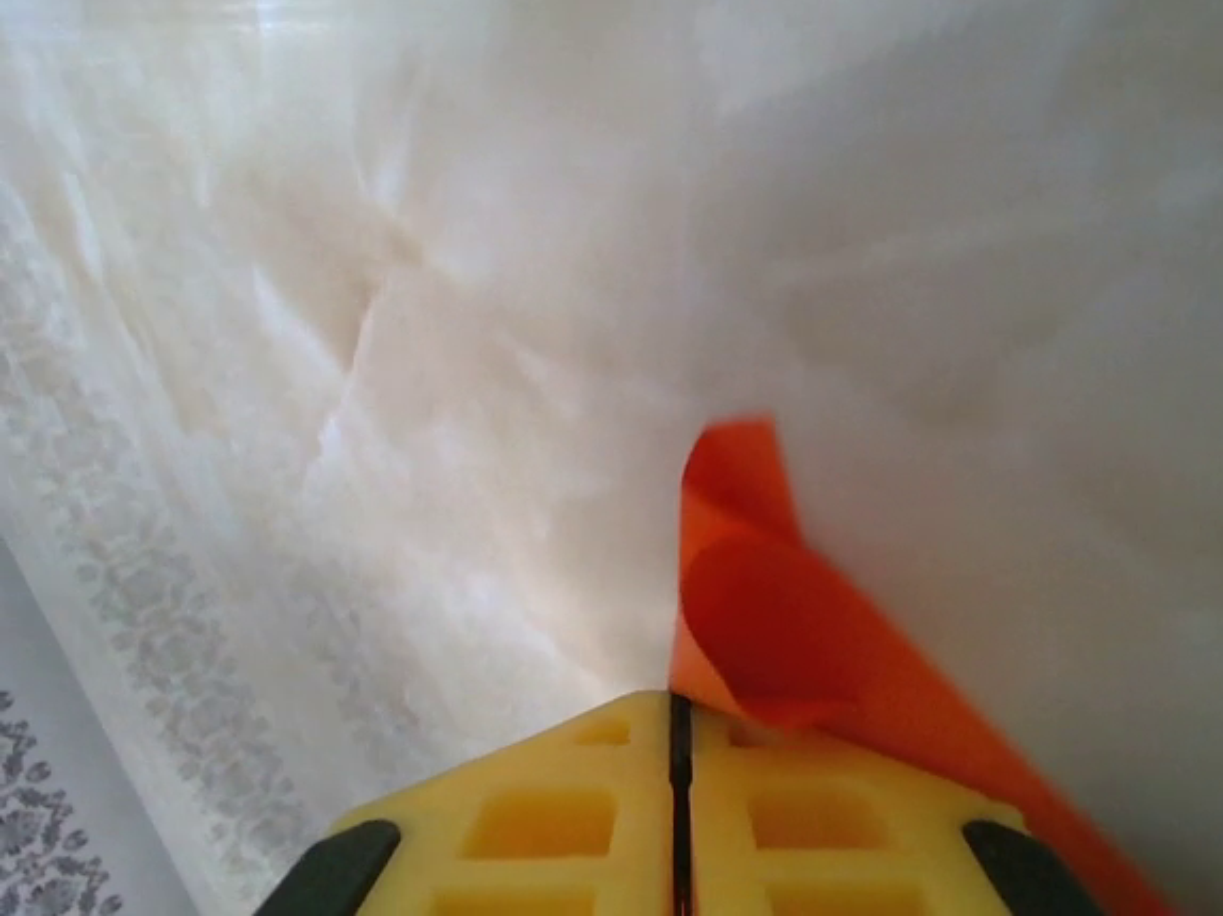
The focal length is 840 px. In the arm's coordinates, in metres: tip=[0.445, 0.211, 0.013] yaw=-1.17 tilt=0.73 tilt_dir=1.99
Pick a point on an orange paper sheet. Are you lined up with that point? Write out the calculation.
Orange paper sheet: at (778, 644)
Going straight down, the gripper lands at: (696, 723)
Gap right in the picture ≈ 0.010 m
Gap up in the picture ≈ 0.019 m
Picture right, in the arm's axes = (cos(yaw), sin(yaw)) = (cos(-1.17), sin(-1.17)) = (0.390, -0.921)
Picture up, in the arm's axes = (-sin(yaw), cos(yaw)) = (0.921, 0.390)
Move = gap right × picture right + gap up × picture up = 0.010 × (0.390, -0.921) + 0.019 × (0.921, 0.390) = (0.021, -0.002) m
Target = tip + move = (0.445, 0.211) + (0.021, -0.002) = (0.466, 0.209) m
Length of the move = √(0.021² + (-0.002)²) = 0.021 m
Lined up (within 0.02 m)? 0.021 ≥ 0.02, so no
